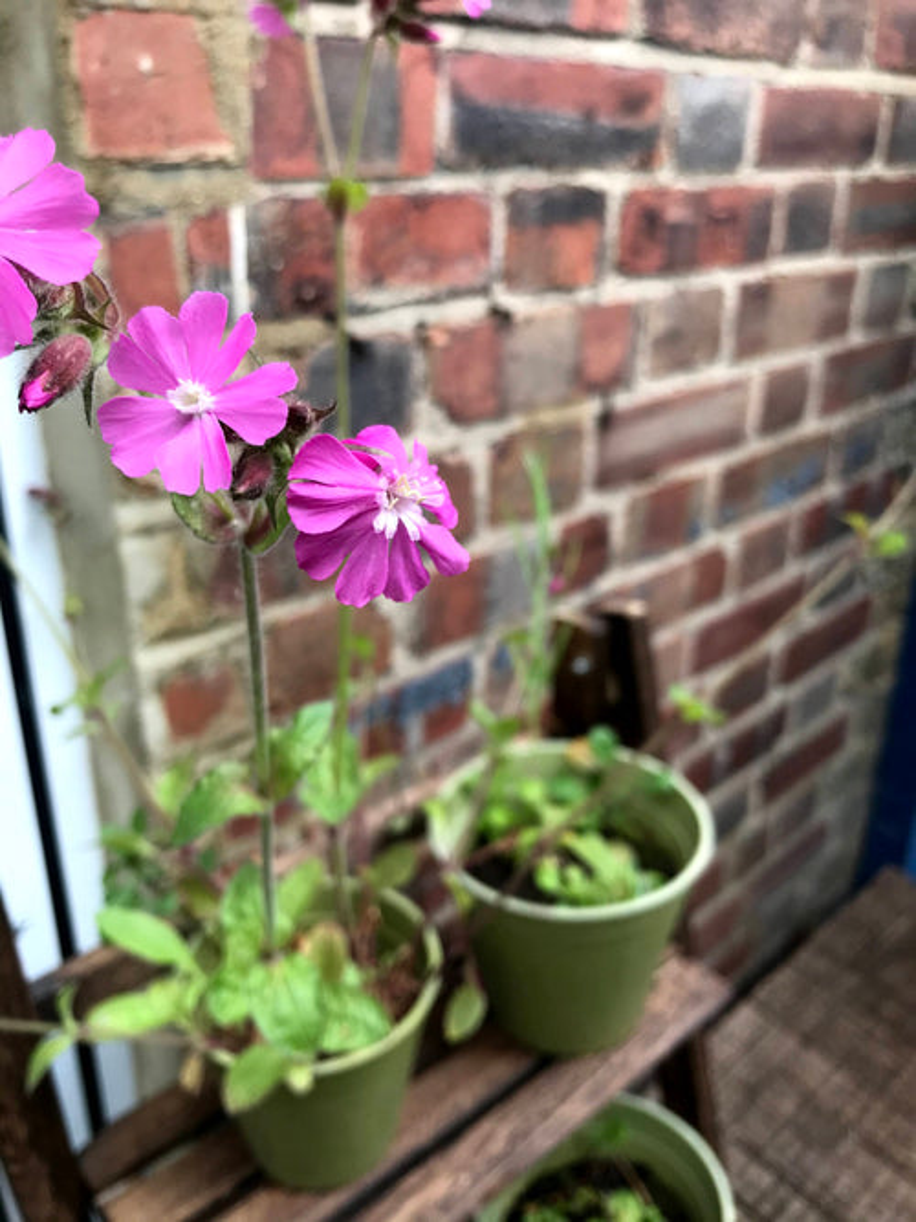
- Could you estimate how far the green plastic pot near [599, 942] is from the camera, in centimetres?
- 82.1 centimetres.
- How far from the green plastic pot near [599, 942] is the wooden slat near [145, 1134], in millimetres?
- 243 millimetres.
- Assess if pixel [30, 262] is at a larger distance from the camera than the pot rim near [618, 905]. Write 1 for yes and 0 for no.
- 0
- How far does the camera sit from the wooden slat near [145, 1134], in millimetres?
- 807 millimetres.
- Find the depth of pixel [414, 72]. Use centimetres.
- 78.5 centimetres.
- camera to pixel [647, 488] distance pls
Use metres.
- 1.006 metres.
